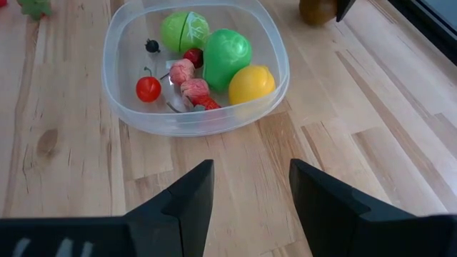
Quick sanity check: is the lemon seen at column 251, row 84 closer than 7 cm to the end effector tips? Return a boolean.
False
